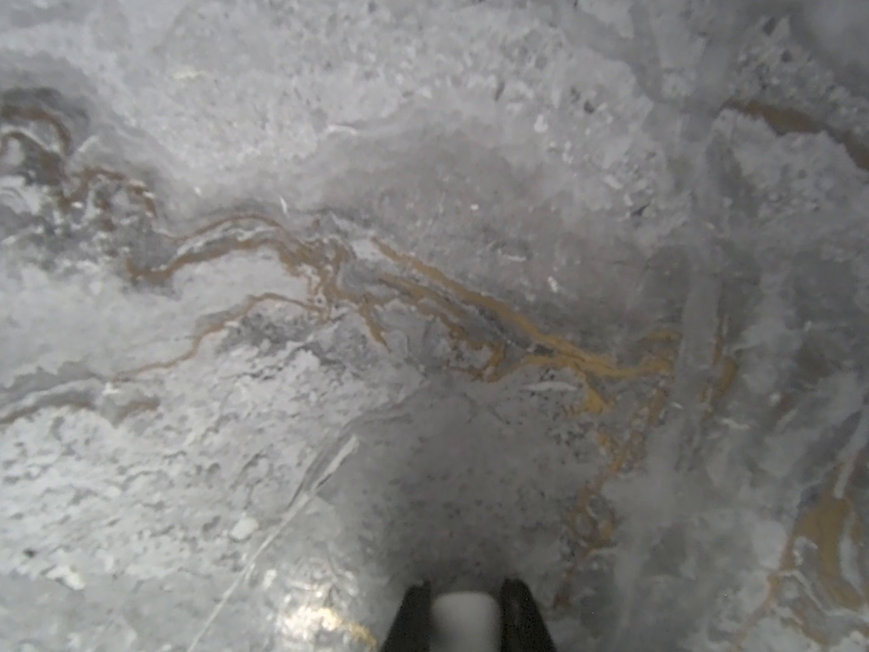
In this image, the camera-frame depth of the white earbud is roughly 3.7 inches.
